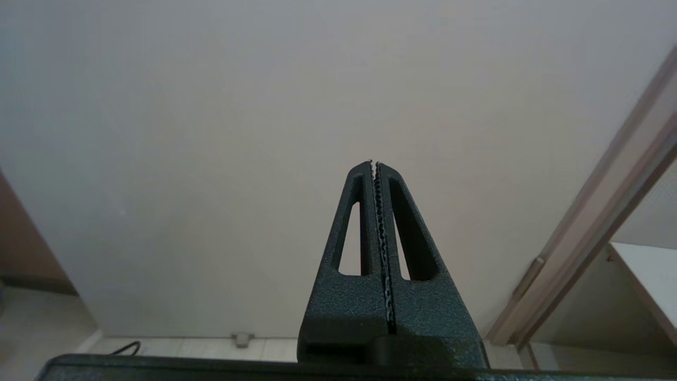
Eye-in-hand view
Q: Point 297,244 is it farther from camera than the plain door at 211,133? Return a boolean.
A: true
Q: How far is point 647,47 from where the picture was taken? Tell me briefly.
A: 40.5 centimeters or so.
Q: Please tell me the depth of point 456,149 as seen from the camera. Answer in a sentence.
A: That's 50.6 centimeters.
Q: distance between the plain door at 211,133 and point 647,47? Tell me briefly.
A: Around 58.2 centimeters.
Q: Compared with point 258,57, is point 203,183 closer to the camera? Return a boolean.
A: false
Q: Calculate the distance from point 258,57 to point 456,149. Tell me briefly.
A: Somewhere around 30.8 centimeters.
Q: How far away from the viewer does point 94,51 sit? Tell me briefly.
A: Looks like 44.4 centimeters.
